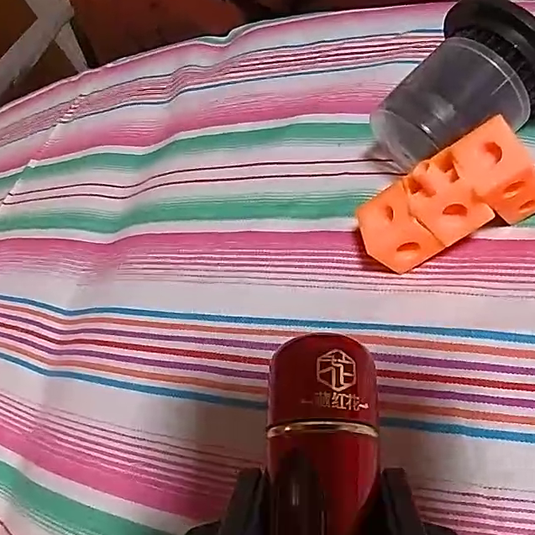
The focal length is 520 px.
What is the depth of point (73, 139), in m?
0.30
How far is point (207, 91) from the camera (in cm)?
26.8
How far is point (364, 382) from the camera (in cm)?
11.7
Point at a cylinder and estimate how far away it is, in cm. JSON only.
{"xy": [324, 390], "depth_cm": 11.3}
